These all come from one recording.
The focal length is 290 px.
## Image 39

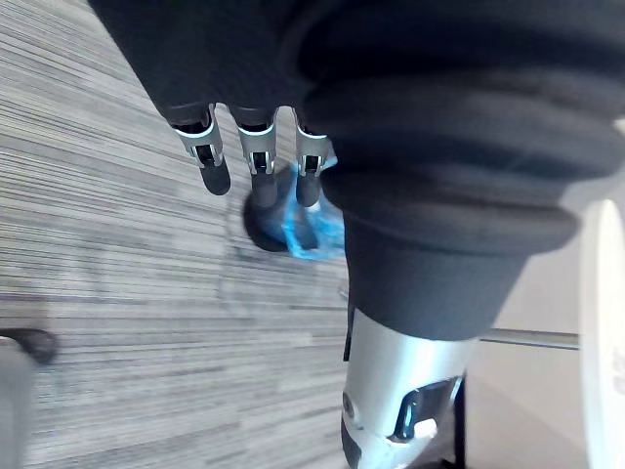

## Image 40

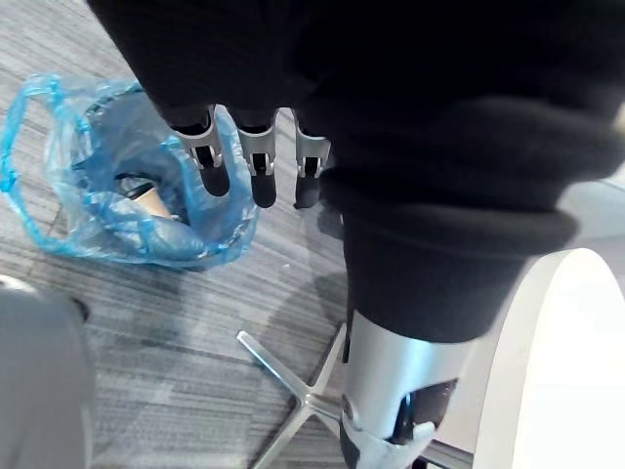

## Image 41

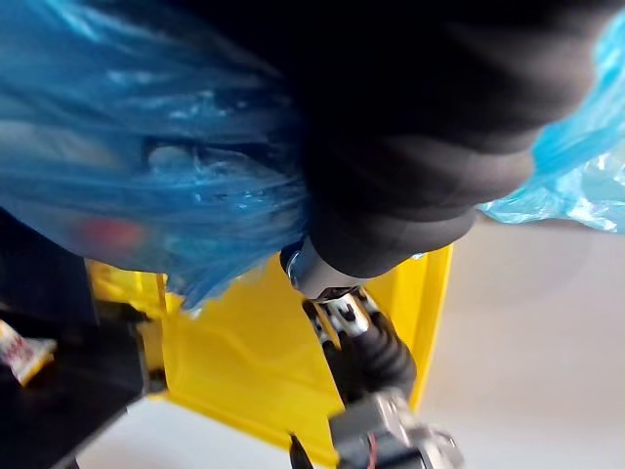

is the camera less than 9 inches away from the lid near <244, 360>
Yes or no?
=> no
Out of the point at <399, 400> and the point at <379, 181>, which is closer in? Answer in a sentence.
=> Weighing the point at <399, 400> against the point at <379, 181> for camera distance, the nearer is the point at <379, 181>.
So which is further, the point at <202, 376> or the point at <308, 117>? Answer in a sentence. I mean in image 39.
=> Depth comparison of the point at <202, 376> and the point at <308, 117>: the farther is the point at <202, 376>.
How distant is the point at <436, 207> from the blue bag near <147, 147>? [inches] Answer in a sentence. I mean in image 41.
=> A string stretched from the blue bag near <147, 147> to the point at <436, 207> would measure 3.0 inches.
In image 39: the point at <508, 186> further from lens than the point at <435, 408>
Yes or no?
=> no
